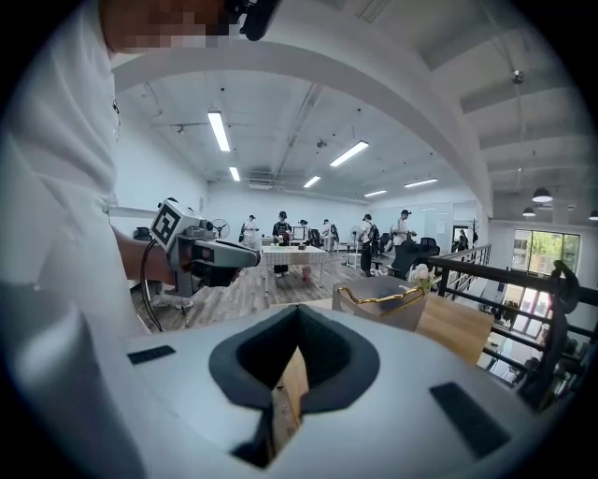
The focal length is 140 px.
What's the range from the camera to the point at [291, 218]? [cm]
About 582.1 centimeters.
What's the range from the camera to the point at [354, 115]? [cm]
About 227.8 centimeters.
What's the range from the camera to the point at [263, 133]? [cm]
About 289.6 centimeters.
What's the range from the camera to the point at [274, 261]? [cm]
About 241.4 centimeters.
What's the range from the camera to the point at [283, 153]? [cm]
About 374.8 centimeters.
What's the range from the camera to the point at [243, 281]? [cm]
About 287.1 centimeters.
